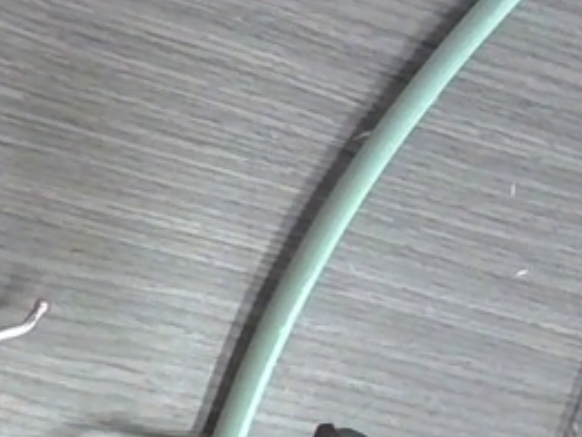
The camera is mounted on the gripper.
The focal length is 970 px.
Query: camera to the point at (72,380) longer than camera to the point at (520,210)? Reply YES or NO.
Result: NO
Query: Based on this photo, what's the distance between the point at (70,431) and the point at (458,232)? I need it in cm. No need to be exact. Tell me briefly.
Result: About 12 cm.
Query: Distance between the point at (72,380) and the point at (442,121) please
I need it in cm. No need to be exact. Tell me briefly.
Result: Around 12 cm, point to point.
